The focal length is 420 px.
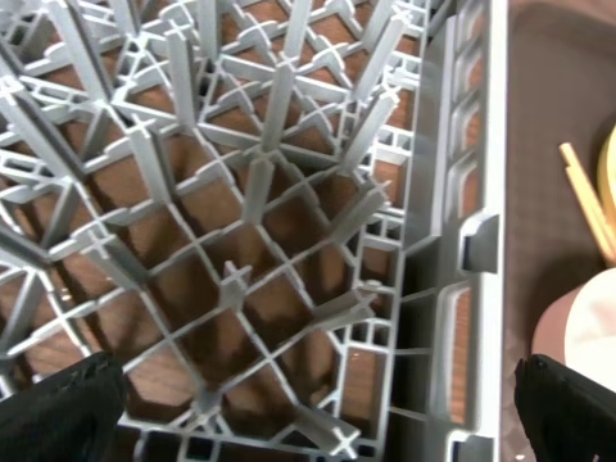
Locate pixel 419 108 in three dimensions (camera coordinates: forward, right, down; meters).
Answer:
(0.300, 0.080, -0.089)

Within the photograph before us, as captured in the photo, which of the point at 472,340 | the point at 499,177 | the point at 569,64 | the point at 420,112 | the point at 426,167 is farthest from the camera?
the point at 569,64

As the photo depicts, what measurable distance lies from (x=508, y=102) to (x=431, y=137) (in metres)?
0.120

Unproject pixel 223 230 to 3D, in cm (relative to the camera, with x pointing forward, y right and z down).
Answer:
(25.1, -5.0, 0.0)

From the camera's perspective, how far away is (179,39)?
19.6 cm

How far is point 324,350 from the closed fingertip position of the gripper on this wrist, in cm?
16.4

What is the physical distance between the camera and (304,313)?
0.256m

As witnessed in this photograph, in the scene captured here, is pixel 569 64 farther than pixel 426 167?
Yes

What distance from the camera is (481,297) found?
0.578 feet

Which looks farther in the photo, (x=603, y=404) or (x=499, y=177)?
(x=499, y=177)

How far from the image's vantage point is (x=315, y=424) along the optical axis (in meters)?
0.191

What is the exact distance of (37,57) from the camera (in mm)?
268

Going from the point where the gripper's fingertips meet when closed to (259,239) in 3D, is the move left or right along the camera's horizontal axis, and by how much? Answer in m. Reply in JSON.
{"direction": "left", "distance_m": 0.031}

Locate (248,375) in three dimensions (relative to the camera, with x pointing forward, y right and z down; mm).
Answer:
(227, -32, 79)

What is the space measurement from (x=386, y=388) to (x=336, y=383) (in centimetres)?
2.9

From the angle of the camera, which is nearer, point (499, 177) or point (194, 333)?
point (499, 177)

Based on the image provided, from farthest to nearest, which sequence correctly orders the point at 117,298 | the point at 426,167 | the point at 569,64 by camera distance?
the point at 569,64 > the point at 426,167 > the point at 117,298

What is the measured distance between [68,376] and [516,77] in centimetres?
38.3

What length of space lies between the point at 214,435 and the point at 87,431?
145 millimetres

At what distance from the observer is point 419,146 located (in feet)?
0.929

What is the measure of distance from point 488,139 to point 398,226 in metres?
0.091

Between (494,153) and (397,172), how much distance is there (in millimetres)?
107

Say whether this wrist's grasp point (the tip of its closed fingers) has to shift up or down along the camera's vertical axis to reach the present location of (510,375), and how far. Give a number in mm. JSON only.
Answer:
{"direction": "down", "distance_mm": 61}

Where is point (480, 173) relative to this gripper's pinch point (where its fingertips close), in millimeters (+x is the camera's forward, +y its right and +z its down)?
(102, 82, -61)

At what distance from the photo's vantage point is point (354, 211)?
8.31 inches

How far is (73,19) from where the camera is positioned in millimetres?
197

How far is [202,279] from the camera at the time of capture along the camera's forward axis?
0.251 metres
